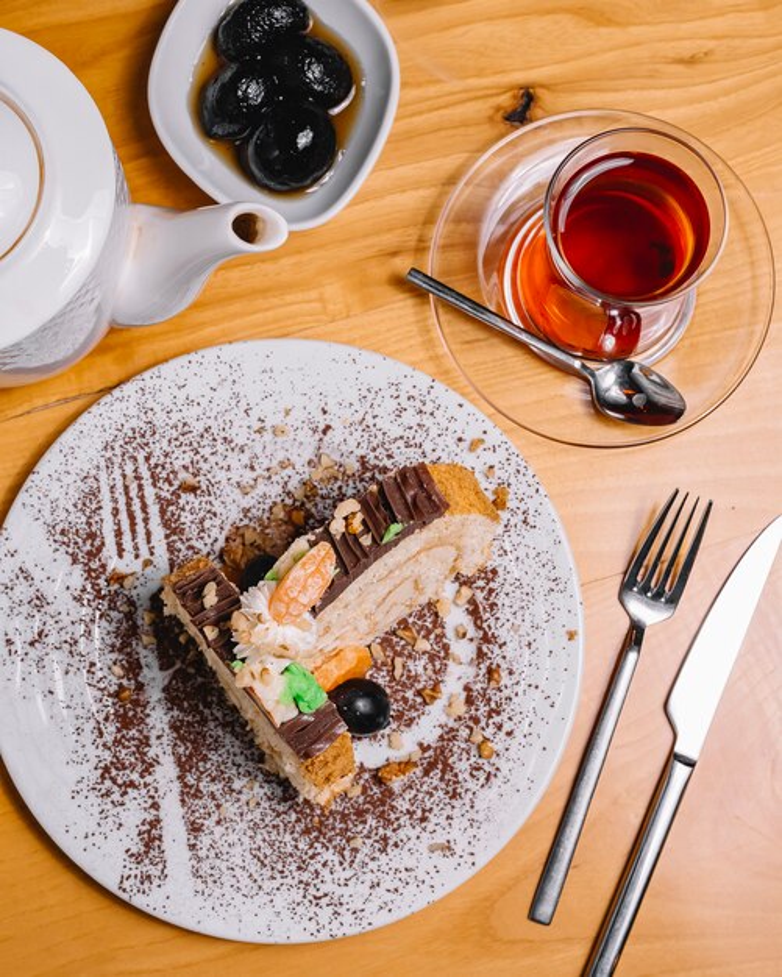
The depth of the glass saucer is 65.0 cm.
The distance of pixel x=581, y=579 from the metal teaspoon at x=604, y=381 is about 8.3 cm.
The straight-line distance between the glass saucer at x=542, y=383 and the glass tea cup at x=617, y=247 is 6.5 cm.
Between the silver fork at x=645, y=611 and the black fig in syrup at x=291, y=147, the distance is 23.6 cm.
The segment joining pixel x=651, y=191 and pixel x=723, y=651 has a length of 19.0 cm.
Along the camera's viewing axis, the silver fork is 64.6 cm out.
Seen from the camera, the glass tea cup lies at a depth of 62.0 cm.
Relative to the camera, the black fig in syrup at x=291, y=147 sits at a depth of 62.2 cm.
